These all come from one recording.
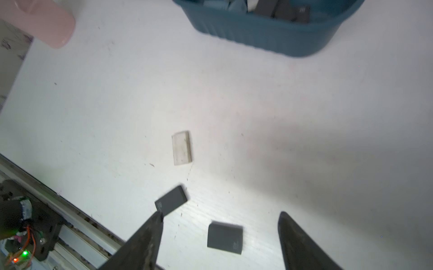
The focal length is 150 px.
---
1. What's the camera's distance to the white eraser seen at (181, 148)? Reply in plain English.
About 9.0 inches from the camera.
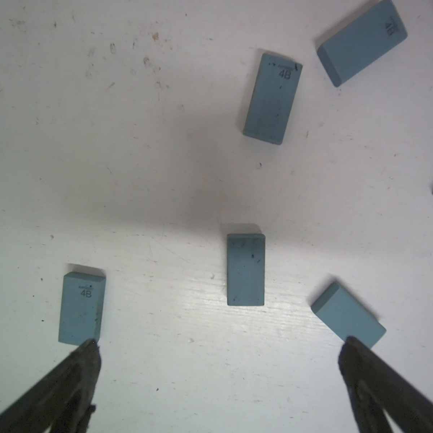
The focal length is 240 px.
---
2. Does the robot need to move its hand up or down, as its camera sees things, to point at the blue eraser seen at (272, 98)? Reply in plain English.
Up from the camera's view.
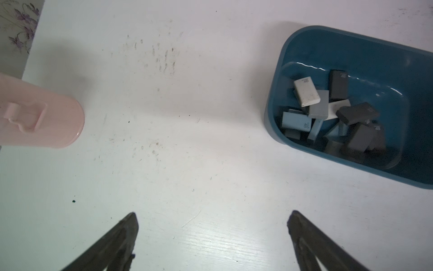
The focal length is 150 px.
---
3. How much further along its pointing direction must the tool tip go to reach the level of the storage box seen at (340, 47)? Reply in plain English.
Roughly 7.4 inches ahead of the tips.
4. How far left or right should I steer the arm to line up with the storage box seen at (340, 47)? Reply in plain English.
7.2 inches right, approximately.
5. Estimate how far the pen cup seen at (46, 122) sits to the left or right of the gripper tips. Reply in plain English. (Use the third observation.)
Probably 9.5 inches left.
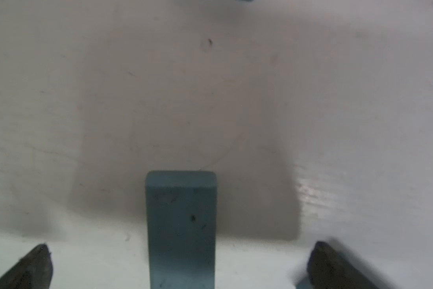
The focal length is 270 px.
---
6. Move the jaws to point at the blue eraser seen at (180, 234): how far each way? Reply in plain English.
Jog 0.0 inches left and 0.3 inches up.
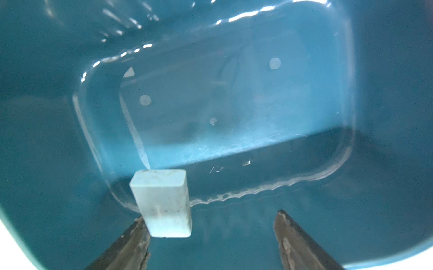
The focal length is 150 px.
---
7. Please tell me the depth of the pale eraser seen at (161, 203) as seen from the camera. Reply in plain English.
That's 3.0 inches.
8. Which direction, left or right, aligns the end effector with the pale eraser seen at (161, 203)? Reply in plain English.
Left, no doubt.
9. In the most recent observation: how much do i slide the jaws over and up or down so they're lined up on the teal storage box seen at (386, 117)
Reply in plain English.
Needs 4.6 inches right and 2.0 inches up to point at the teal storage box seen at (386, 117).
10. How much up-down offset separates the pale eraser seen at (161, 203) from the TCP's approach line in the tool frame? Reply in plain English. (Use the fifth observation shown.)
Offset is 0.9 inches up.
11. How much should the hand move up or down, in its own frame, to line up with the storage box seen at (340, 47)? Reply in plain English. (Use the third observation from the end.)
Around 3.7 inches up, I think.
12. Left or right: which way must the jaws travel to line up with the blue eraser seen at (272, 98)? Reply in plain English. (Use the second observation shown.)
Right, as far as I can tell.
